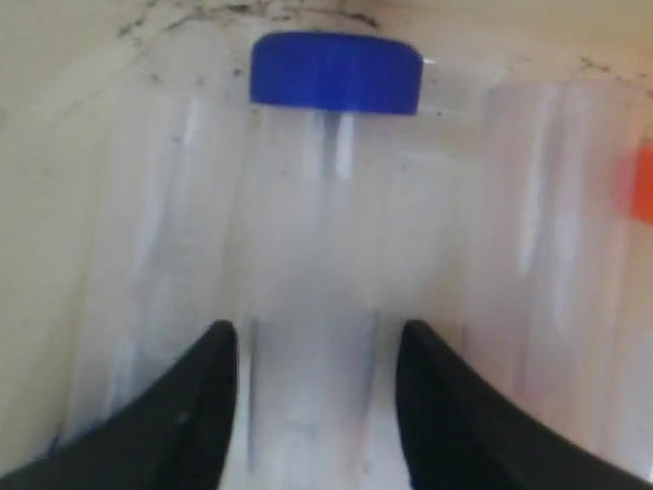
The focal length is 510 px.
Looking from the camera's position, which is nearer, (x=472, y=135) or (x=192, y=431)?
(x=192, y=431)

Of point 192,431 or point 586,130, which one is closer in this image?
point 192,431

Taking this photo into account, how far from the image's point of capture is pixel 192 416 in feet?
0.256

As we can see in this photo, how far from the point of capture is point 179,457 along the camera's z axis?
70mm

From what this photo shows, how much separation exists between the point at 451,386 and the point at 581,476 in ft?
0.089

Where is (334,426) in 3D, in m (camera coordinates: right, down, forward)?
(0.002, 0.047, 0.134)

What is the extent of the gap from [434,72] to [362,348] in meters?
0.067

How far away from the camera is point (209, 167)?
120 mm

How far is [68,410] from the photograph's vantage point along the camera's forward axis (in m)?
0.131

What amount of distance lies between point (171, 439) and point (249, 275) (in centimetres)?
5.8

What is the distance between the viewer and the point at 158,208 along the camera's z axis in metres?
0.122

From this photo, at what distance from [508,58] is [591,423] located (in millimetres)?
86

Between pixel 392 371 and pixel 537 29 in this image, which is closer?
pixel 537 29

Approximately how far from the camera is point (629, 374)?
118 millimetres

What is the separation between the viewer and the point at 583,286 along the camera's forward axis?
116 mm

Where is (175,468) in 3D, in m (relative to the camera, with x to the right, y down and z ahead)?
(-0.020, 0.029, 0.068)

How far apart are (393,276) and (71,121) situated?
0.078 metres

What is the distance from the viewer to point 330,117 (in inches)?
4.52

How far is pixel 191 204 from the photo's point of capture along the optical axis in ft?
0.401

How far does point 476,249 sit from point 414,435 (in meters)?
0.043

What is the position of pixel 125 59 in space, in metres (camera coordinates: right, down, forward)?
(-0.043, -0.040, 0.107)

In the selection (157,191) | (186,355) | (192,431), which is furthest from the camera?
(157,191)

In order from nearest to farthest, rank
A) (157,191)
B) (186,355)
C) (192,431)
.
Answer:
(192,431) → (186,355) → (157,191)
